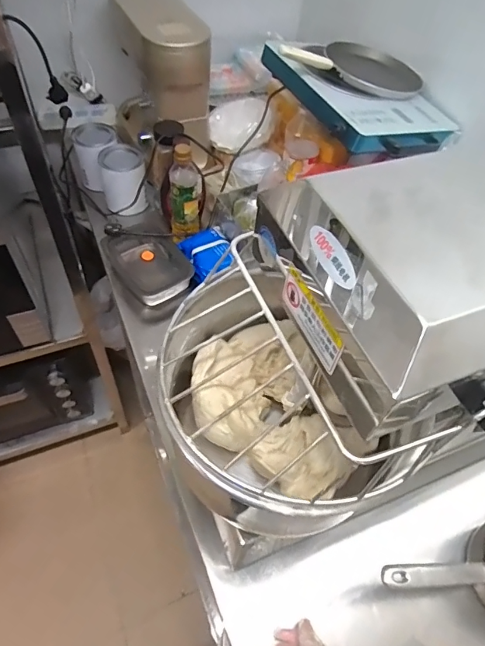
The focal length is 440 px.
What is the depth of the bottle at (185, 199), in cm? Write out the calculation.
Edges: (182, 143), (182, 239)
Real size ~ 19.8 cm
Size in the image = 239 - 143 = 96 px
Depth = focal length * real size / size in the image = 440 * 19.8 / 96 = 90.8 cm
